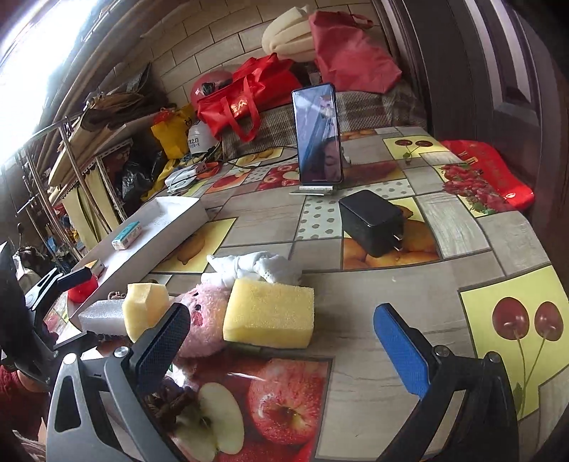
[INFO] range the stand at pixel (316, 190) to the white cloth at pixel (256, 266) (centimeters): 18
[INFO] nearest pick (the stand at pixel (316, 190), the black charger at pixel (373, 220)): black charger
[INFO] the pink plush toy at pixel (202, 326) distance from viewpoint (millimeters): 142
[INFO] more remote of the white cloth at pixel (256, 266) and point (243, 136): point (243, 136)
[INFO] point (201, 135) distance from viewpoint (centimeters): 85
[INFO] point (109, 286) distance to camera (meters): 0.23
